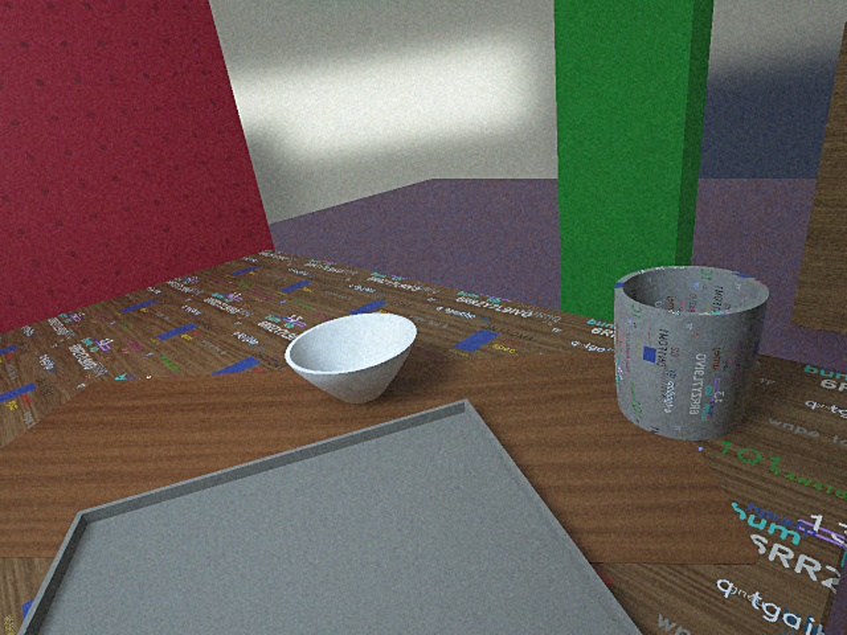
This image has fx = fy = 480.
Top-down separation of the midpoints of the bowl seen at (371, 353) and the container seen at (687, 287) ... 23 centimetres
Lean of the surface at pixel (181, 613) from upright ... 90 degrees
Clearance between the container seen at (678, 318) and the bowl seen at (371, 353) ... 14 centimetres
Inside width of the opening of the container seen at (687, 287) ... 7 centimetres
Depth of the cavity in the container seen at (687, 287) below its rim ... 8 centimetres
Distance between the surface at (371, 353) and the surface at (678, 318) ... 24 centimetres
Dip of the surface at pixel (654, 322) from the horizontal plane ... 90 degrees
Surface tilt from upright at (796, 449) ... 90 degrees
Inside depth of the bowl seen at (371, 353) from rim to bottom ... 4 centimetres
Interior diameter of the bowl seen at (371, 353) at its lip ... 10 centimetres
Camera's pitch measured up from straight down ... 67 degrees
